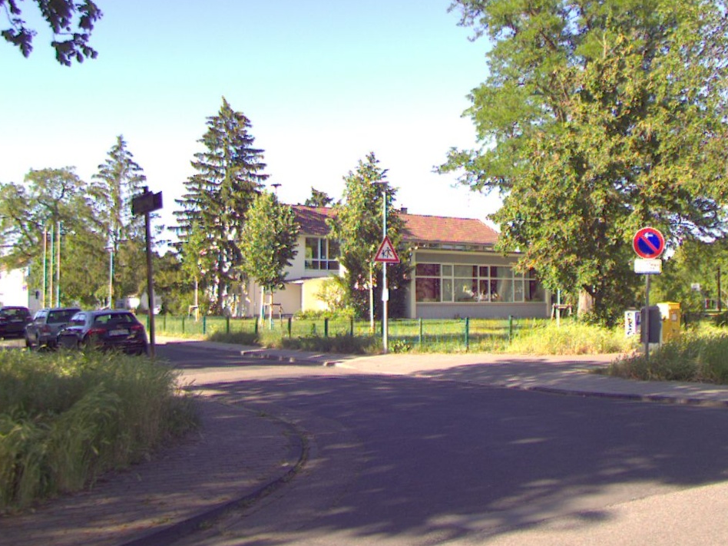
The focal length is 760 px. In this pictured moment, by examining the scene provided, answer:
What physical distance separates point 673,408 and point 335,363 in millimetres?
9426

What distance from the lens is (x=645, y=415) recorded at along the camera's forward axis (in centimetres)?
944

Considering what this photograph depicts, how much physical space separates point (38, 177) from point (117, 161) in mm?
19104

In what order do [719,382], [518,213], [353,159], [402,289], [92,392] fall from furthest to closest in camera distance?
[402,289] > [353,159] > [518,213] > [719,382] > [92,392]

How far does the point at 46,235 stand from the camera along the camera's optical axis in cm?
7542

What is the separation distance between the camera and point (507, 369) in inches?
614

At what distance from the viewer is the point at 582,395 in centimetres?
1171

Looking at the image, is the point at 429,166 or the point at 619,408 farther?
the point at 429,166

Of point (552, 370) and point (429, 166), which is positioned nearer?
point (552, 370)

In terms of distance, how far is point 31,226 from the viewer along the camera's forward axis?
261ft

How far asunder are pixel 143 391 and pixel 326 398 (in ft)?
13.3

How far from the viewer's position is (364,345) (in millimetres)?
21455

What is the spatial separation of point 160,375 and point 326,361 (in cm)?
1081

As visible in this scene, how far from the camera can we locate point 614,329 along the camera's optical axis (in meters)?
20.9

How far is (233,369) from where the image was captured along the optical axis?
16.0 metres

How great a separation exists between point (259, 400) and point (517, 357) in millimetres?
8108

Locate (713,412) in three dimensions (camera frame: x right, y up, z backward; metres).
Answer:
(4.48, -1.72, -9.73)

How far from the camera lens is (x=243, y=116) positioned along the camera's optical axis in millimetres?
66942

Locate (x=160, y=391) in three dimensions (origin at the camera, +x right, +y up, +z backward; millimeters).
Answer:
(-2383, -1330, -8876)

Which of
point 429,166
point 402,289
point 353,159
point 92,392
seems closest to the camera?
point 92,392

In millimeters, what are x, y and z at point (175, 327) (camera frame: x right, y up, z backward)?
(-8499, -2366, -34092)

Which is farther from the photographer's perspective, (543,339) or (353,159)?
(353,159)

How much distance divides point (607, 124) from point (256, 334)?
13.3m
